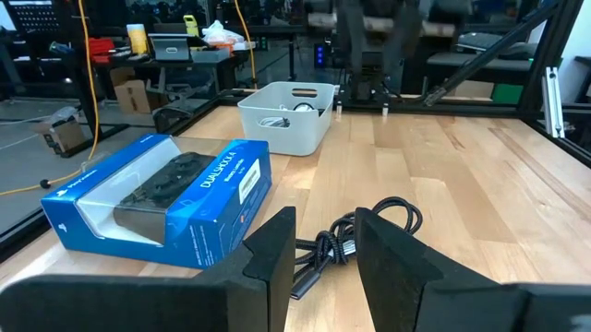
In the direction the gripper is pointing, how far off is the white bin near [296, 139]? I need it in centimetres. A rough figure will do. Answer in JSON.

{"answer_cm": 39}

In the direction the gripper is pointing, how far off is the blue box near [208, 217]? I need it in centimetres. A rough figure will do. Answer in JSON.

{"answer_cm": 14}

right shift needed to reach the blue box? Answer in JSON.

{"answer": false}

